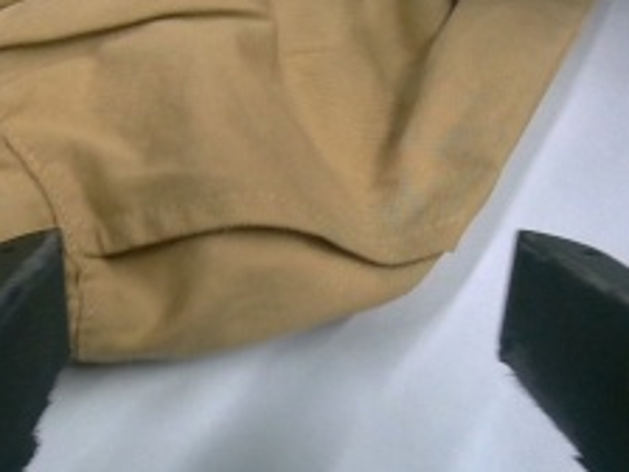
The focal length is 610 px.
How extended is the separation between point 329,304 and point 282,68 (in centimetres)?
7.5

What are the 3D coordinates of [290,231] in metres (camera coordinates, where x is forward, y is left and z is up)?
(0.136, 0.006, 0.001)

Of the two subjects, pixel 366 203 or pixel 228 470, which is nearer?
pixel 228 470

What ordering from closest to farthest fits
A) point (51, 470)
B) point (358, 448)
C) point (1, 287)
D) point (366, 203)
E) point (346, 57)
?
point (1, 287) < point (51, 470) < point (358, 448) < point (366, 203) < point (346, 57)

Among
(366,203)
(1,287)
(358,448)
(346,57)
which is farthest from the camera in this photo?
(346,57)

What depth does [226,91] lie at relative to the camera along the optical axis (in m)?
0.144

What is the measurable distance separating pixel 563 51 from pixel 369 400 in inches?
4.83

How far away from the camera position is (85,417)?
4.97 inches

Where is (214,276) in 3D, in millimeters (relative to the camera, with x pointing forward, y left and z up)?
(130, 22, -9)

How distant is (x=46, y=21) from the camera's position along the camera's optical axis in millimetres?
147

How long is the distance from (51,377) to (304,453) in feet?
0.223

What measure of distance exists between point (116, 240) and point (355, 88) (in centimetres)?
9.0

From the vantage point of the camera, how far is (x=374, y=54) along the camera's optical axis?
20.0cm

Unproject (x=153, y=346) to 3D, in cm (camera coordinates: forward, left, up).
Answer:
(12.7, 3.4, -2.4)

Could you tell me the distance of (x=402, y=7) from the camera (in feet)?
0.692

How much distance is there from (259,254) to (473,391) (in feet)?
0.213

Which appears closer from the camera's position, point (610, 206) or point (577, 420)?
point (577, 420)

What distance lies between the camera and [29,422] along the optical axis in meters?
0.077

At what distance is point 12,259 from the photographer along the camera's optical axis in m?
0.082

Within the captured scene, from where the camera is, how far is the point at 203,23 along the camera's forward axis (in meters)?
0.157

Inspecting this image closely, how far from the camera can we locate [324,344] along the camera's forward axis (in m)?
0.151

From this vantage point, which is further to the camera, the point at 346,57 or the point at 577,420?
the point at 346,57

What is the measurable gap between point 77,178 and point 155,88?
2.9 cm
